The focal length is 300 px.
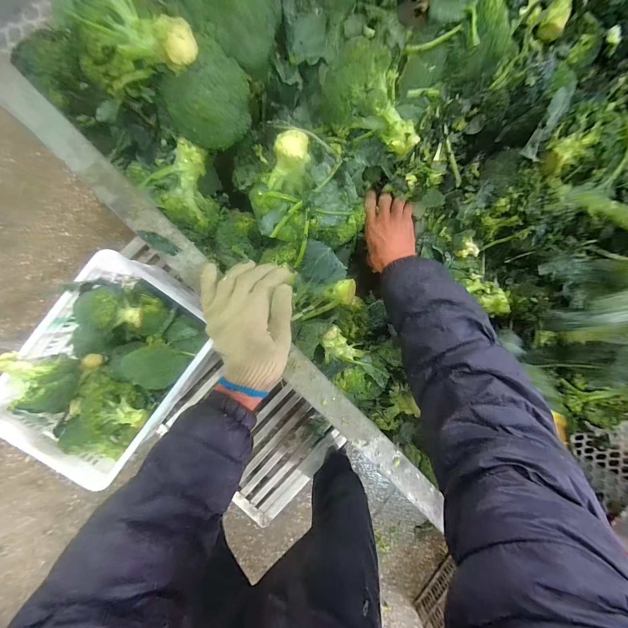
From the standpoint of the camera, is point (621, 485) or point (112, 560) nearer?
point (112, 560)

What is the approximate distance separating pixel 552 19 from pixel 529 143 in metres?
0.234

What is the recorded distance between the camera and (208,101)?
0.382 m

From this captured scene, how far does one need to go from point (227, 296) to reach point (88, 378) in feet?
2.261

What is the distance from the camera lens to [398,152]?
17.70 inches

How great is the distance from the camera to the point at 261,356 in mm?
345

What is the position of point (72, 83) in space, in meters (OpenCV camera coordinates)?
(-0.301, -0.288, 0.381)

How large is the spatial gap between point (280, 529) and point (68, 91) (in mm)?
1419

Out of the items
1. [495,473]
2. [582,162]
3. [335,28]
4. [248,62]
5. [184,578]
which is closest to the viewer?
[495,473]

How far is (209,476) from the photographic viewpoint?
0.295 m

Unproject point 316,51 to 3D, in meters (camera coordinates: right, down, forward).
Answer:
(0.004, -0.390, 0.454)

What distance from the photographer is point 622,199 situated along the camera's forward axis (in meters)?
0.509

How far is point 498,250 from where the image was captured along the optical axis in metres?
0.601

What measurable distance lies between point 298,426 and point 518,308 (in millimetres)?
791

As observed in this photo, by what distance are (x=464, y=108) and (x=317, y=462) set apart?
3.506 feet

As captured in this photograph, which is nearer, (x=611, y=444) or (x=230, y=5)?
(x=230, y=5)

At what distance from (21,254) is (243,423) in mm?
1242

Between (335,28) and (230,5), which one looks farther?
(335,28)

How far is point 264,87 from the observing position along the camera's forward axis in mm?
491

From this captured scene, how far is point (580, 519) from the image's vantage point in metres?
0.204

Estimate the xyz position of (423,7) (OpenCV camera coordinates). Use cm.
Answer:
(14.6, -40.8, 40.6)

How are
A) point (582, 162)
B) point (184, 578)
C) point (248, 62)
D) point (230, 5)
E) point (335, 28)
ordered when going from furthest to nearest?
1. point (582, 162)
2. point (335, 28)
3. point (248, 62)
4. point (230, 5)
5. point (184, 578)

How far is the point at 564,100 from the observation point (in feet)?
1.379
